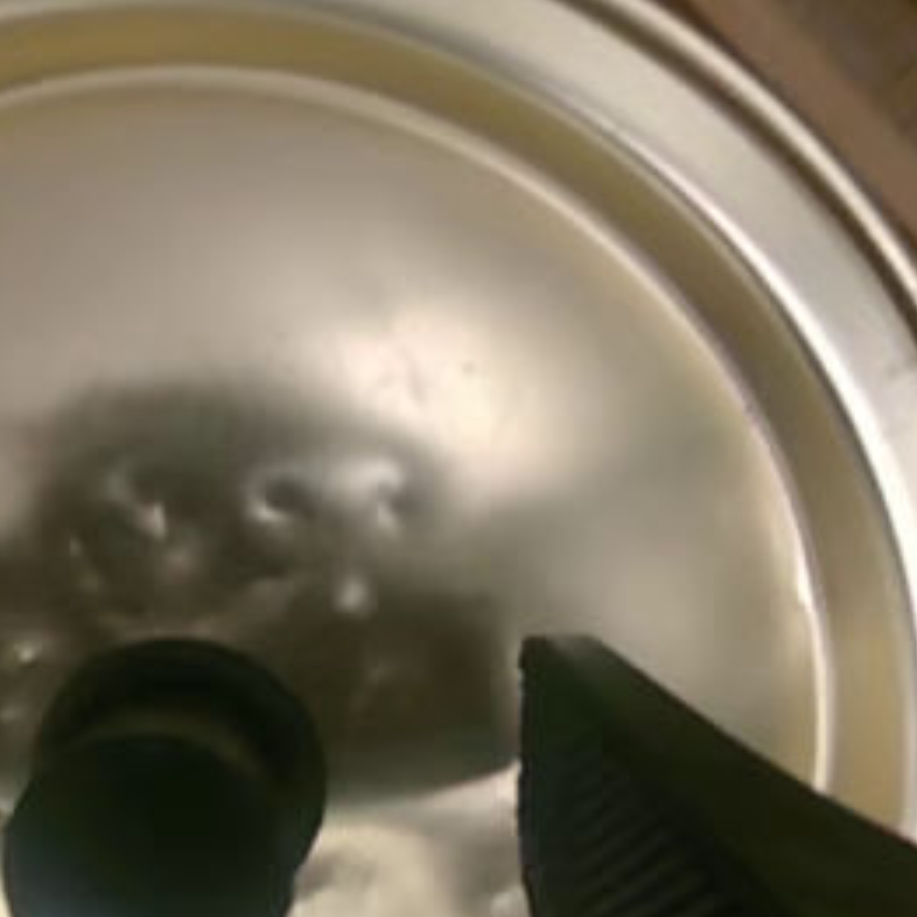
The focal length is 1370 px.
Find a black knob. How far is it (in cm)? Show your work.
Pixel: (166, 827)
Opposite edges: (30, 780), (296, 878)
Span in pixels = √((296 − 30)² + (878 − 780)²) = 283 px
Physical span ≈ 2.3 cm
Distance from the camera = focal length × physical span ÷ span in pixels = 1370 × 2.3 ÷ 283 = 11.1 cm
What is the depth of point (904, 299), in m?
0.129
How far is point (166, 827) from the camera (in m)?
0.106
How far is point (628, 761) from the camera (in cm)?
9.2
